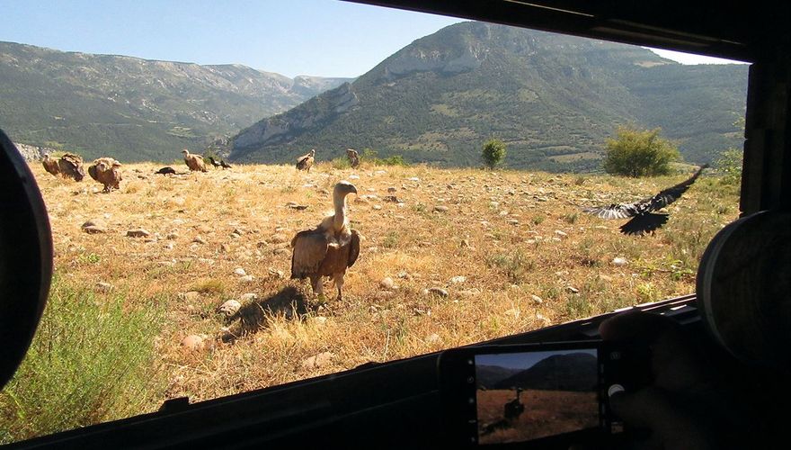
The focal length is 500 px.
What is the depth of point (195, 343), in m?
4.00
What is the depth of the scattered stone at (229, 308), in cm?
488.3
